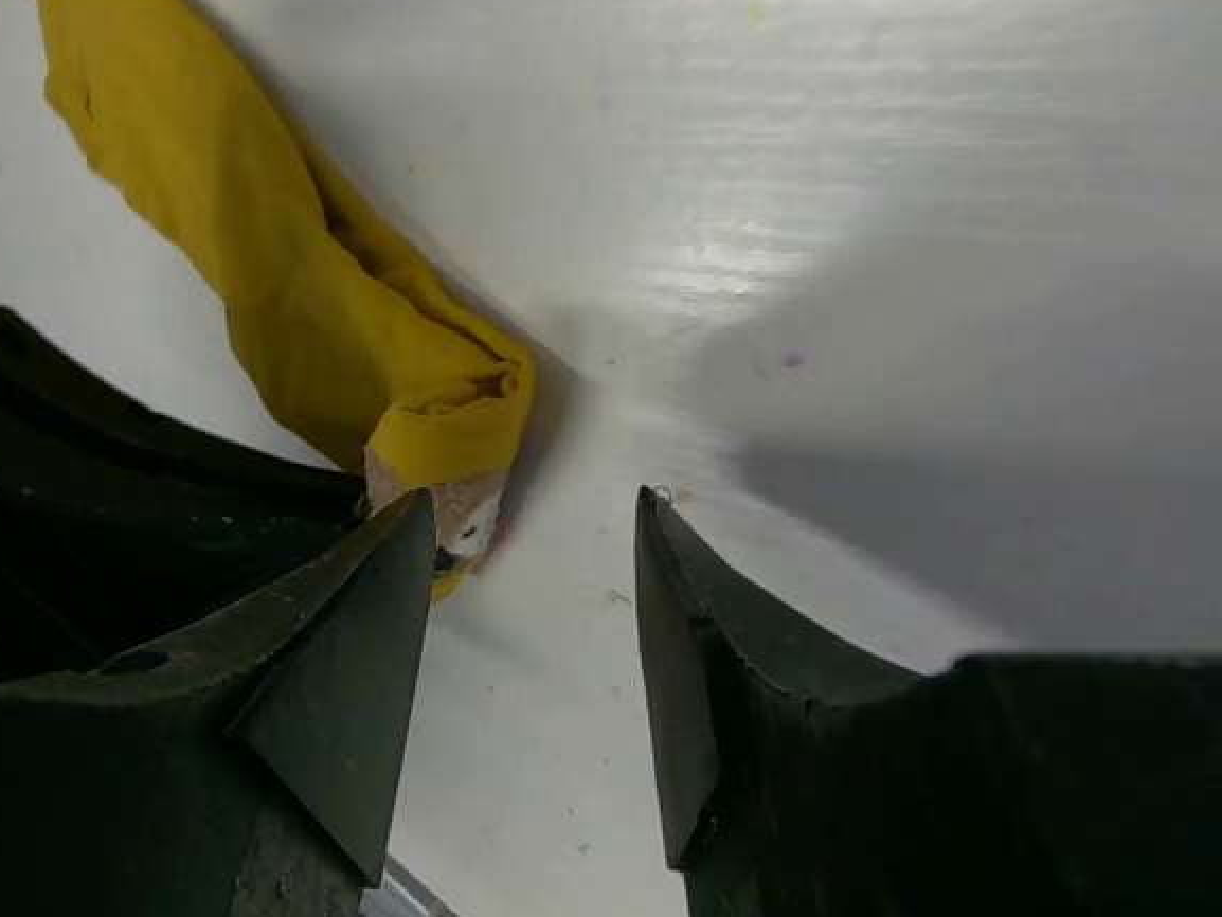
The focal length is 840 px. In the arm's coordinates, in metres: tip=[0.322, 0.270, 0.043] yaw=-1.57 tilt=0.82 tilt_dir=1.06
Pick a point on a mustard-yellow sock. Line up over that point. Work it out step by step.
Mustard-yellow sock: pixel (293, 267)
Where the gripper would land: (639, 449)
Error right in the picture ≈ -0.083 m
Error up in the picture ≈ 0.025 m
Picture right, in the arm's axes = (cos(yaw), sin(yaw)) = (cos(-1.57), sin(-1.57)) = (0.001, -1.000)
Picture up, in the arm's axes = (-sin(yaw), cos(yaw)) = (1.000, 0.001)
Move = error right × picture right + error up × picture up = -0.083 × (0.001, -1.000) + 0.025 × (1.000, 0.001) = (0.025, 0.083) m
Goal = tip + move = (0.322, 0.270) + (0.025, 0.083) = (0.347, 0.353) m
Distance to move = √(0.025² + 0.083²) = 0.087 m
Lined up to begin with (within 0.02 m)? 0.087 ≥ 0.02, so no
